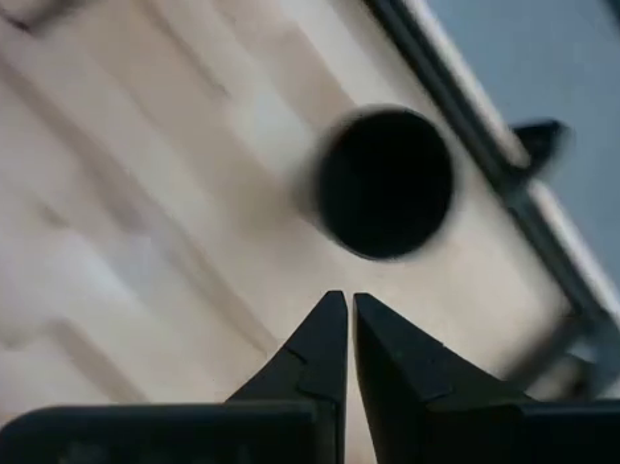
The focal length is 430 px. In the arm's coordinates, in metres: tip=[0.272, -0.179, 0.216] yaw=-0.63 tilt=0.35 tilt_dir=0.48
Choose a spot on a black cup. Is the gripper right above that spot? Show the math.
Black cup: at (406, 202)
Going straight down, the gripper lands at: (284, 246)
Offset right in the picture: about 0.062 m
Offset up in the picture: about 0.032 m
Picture right, in the arm's axes = (cos(yaw), sin(yaw)) = (cos(-0.63), sin(-0.63)) = (0.808, -0.589)
Picture up, in the arm's axes = (-sin(yaw), cos(yaw)) = (0.589, 0.808)
Move = offset right * picture right + offset up * picture up = 0.062 * (0.808, -0.589) + 0.032 * (0.589, 0.808) = (0.069, -0.011) m
New position = tip + move = (0.272, -0.179) + (0.069, -0.011) = (0.341, -0.190) m
Length of the move = sqrt(0.069^2 + (-0.011)^2) = 0.070 m
Lined up (within 0.02 m)? 0.070 >= 0.02, so no
